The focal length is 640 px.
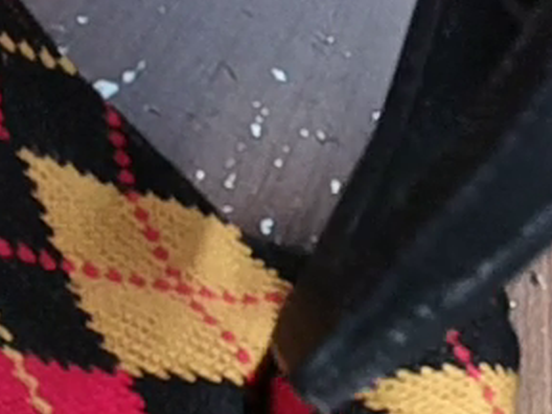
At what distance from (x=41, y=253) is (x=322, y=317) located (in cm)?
4.2

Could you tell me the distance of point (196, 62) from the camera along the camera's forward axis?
0.133m

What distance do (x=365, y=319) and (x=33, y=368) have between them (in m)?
0.045

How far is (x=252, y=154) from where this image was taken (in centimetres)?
13.1

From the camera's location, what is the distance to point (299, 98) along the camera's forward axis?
0.146 m

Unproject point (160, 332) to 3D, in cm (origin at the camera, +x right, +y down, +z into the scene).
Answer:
(-1.7, 1.7, 8.9)

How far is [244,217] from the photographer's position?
12.3 centimetres

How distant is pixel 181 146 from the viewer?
122mm

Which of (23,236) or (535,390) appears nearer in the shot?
(23,236)

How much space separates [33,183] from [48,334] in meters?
0.022

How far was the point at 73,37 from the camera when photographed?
0.386 feet

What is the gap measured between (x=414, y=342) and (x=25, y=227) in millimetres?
56

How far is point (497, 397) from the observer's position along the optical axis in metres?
0.089

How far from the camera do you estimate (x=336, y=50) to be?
0.529ft

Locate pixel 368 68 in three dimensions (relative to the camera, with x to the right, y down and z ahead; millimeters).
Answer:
(24, -37, 167)

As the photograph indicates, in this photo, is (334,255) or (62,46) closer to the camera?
(334,255)

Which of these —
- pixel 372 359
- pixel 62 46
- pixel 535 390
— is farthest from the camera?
pixel 535 390

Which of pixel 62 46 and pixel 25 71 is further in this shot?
pixel 62 46

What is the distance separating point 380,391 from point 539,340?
9.8 cm

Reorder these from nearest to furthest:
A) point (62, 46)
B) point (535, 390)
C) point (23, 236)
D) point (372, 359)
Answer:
point (372, 359) < point (23, 236) < point (62, 46) < point (535, 390)

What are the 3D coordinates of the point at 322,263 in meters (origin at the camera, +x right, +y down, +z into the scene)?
(0.005, 0.006, 0.073)

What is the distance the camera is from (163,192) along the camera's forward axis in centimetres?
10.0

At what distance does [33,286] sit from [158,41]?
65 mm
